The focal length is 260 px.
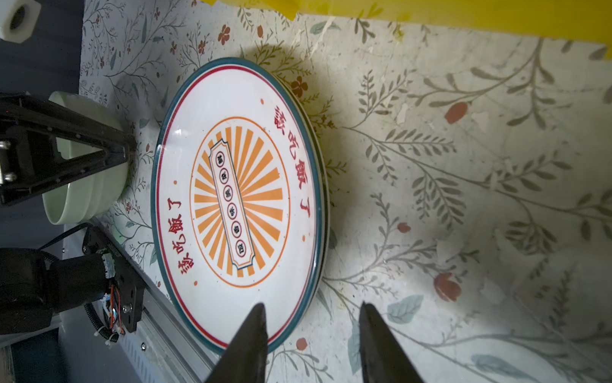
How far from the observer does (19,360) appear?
57.1cm

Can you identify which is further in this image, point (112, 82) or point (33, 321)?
point (112, 82)

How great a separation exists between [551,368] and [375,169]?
0.107 metres

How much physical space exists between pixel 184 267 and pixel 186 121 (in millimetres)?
122

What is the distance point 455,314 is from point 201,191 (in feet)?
0.671

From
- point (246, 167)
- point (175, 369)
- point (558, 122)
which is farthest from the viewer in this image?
point (175, 369)

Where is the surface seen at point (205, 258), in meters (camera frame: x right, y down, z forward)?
(-0.088, 0.054, 0.232)

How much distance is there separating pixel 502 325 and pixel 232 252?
17.4cm

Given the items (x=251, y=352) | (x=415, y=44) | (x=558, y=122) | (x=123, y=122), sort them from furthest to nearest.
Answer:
(x=123, y=122) → (x=415, y=44) → (x=558, y=122) → (x=251, y=352)

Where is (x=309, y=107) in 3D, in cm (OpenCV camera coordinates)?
(0.2, -5.4, 17.1)

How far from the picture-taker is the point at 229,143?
0.205 metres

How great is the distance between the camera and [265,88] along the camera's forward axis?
15.9 centimetres

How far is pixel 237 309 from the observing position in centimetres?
20.3

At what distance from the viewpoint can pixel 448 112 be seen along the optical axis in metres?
0.121

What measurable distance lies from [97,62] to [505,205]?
0.582 metres

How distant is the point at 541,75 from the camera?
3.91 inches

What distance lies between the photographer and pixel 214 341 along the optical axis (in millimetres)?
202

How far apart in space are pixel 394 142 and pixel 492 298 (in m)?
0.082

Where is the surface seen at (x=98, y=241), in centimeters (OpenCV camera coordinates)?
(-32.9, 7.3, 42.5)

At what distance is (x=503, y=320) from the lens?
0.114 meters

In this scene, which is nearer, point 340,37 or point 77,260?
point 340,37

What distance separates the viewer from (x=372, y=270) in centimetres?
15.0

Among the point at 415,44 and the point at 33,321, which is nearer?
the point at 415,44
